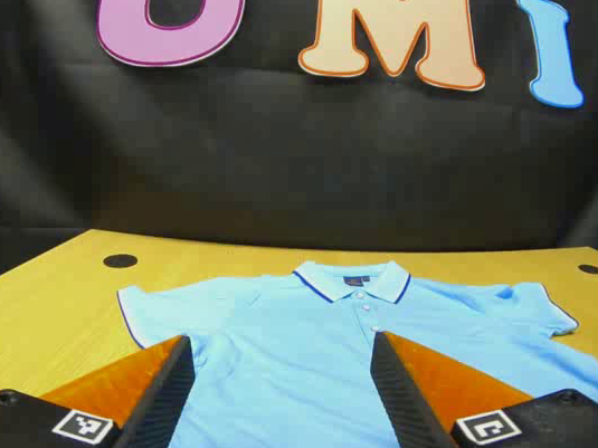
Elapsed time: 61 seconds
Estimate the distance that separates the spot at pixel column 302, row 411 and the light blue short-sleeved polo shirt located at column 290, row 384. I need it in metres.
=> around 0.035 meters
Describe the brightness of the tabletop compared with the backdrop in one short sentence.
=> The tabletop is brightly lit, while the backdrop behind it is much darker.
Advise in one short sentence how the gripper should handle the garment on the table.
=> Pinch the fabric gently at an edge, such as a sleeve hem, and lift it slowly so it doesn't bunch up.
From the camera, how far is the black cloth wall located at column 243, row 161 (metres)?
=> around 0.565 meters
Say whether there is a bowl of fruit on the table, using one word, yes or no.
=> No
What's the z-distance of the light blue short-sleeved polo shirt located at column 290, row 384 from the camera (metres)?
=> around 0.274 meters
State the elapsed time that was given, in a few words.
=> 61 seconds
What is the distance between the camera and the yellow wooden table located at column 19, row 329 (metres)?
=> around 0.274 meters
